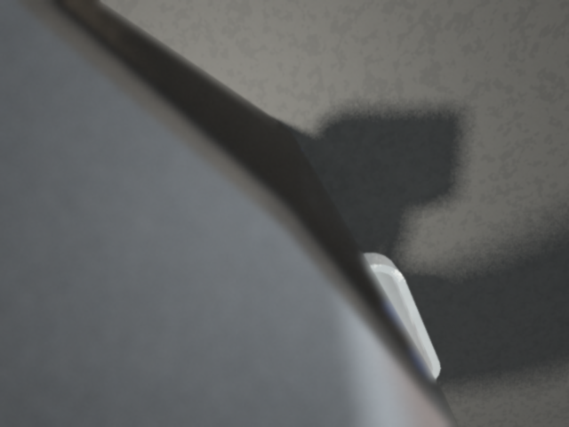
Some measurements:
[request] Gripper-to-pixel x=501, y=294 alignment offset, please. (Unit: cm)
[reply] 13.5 to the right, then 1.7 down
[request] For alignment with pixel x=513, y=221, would you move the gripper left or right?
[reply] right
[request] How big is the sideways gap from the hand to pixel x=475, y=290, and which way (cm)?
[reply] 11.9 to the right
[request] To aim straight at the can, how far up or down in the gripper's own frame should the gripper travel (cm)?
[reply] 7.2 up
[request] At what distance from the camera does pixel x=513, y=221 appear (cm)? Number only.
[reply] 12.7
[request] Along the approach axis only, how far from the fingertips to pixel x=475, y=290 (cm)? Number only.
[reply] 0.6
